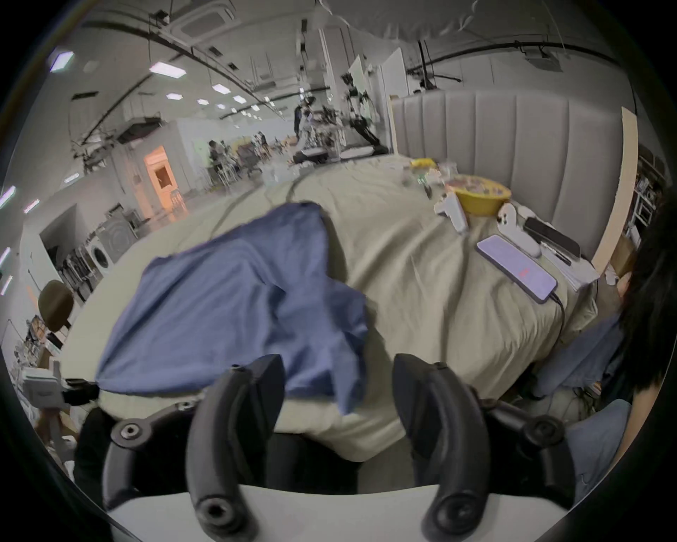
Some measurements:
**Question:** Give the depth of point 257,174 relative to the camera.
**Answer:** Approximately 479.3cm.

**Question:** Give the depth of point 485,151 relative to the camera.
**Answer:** Approximately 44.8cm.

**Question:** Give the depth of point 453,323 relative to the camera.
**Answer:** Approximately 21.5cm.

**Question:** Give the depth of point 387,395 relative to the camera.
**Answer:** Approximately 17.3cm.

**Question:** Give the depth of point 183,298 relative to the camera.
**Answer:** Approximately 33.9cm.

